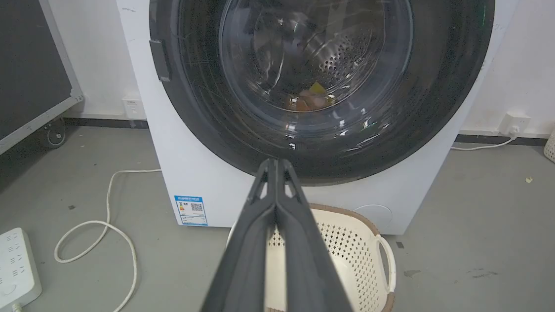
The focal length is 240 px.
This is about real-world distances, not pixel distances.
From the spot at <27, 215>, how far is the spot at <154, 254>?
approx. 0.46 m
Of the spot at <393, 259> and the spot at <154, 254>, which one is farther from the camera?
the spot at <154, 254>
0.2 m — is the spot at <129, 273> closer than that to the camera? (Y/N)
N
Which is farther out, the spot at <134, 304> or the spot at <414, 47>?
the spot at <134, 304>
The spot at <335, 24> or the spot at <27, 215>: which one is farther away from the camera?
the spot at <27, 215>
